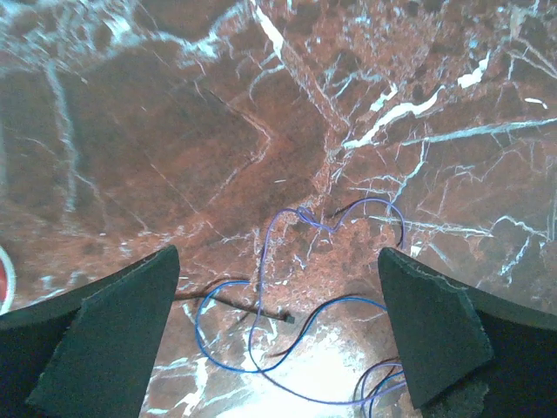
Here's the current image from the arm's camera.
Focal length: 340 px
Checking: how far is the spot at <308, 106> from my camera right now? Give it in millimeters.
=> 289 millimeters
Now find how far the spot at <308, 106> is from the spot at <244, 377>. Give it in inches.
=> 8.9 inches
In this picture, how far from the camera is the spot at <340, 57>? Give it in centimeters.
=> 29.9 centimeters
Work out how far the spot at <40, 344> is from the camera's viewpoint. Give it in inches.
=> 2.5 inches
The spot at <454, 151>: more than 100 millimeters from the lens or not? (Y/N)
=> Y
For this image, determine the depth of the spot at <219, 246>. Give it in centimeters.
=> 26.3 centimeters
